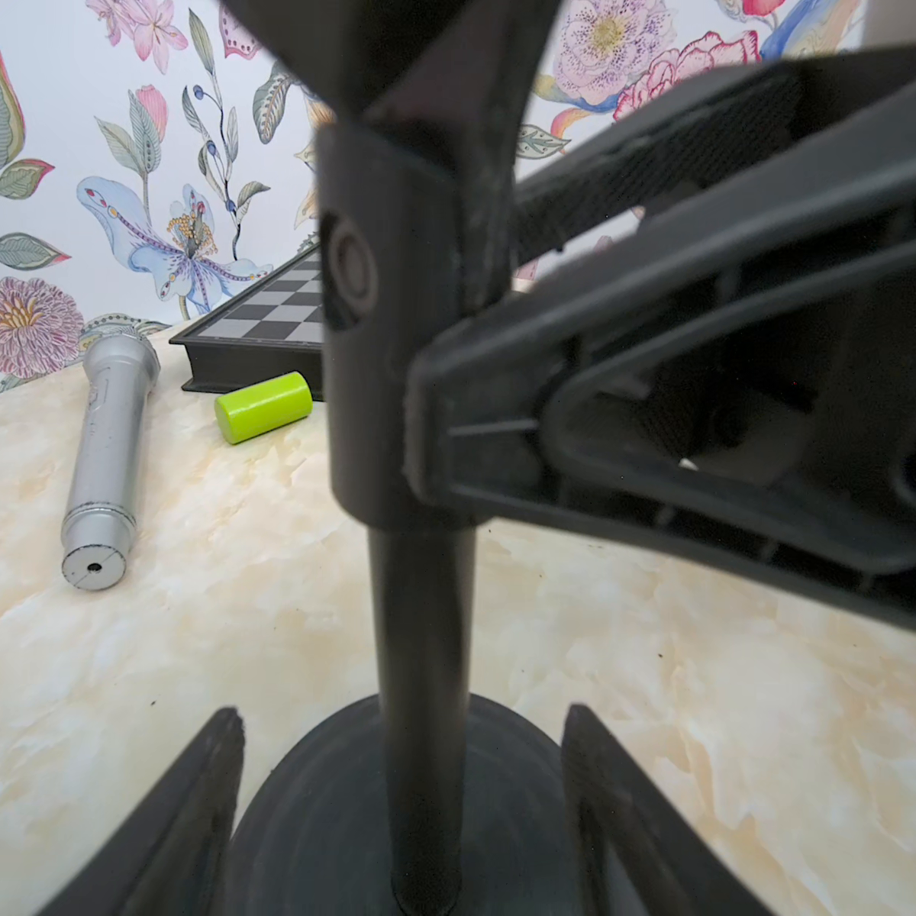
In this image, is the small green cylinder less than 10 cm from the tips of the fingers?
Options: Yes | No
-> No
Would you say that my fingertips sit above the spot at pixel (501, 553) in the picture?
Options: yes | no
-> no
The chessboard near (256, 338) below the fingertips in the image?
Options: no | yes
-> no
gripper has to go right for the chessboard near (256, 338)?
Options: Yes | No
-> No
